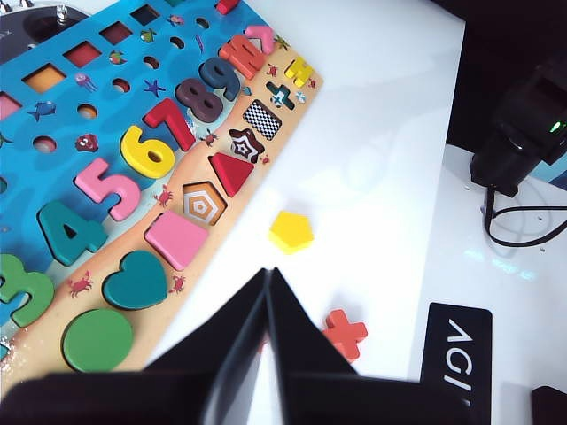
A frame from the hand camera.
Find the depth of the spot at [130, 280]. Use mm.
251 mm
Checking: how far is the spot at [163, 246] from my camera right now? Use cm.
27.1 cm
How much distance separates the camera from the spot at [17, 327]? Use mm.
214 mm
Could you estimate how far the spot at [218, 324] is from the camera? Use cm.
8.3 cm
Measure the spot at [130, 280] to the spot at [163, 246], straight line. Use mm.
31 mm
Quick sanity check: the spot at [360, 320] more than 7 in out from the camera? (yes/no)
yes
